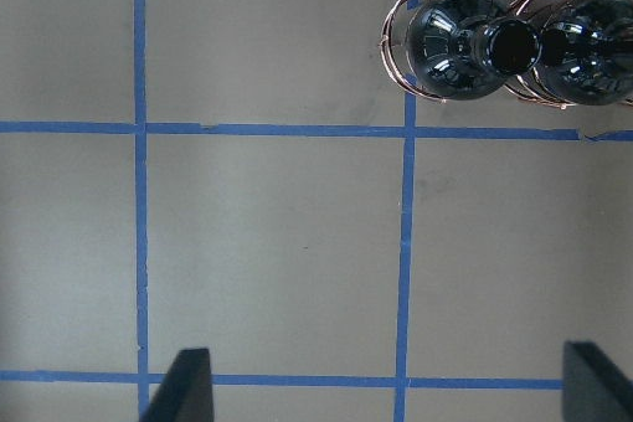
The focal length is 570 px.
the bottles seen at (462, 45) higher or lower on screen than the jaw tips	higher
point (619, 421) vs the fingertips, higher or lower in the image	lower
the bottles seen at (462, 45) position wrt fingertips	2.2 in right, 3.9 in up, 6.7 in forward
